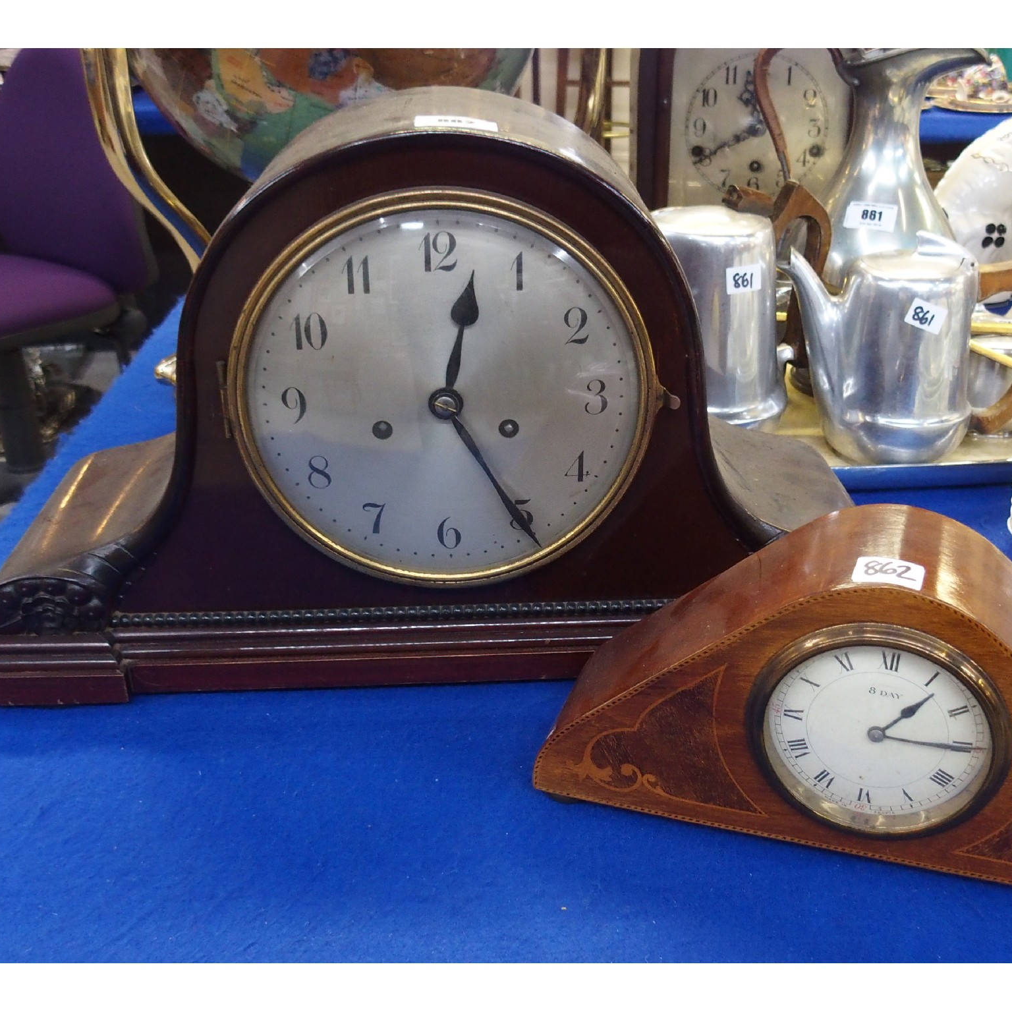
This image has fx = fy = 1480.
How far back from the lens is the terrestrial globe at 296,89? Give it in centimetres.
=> 78.4 centimetres
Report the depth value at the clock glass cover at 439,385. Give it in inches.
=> 25.8 inches
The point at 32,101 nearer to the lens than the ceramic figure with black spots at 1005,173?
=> Nope
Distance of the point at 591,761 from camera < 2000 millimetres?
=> Yep
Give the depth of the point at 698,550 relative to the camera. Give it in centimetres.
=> 69.9 centimetres
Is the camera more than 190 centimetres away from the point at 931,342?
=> Nope
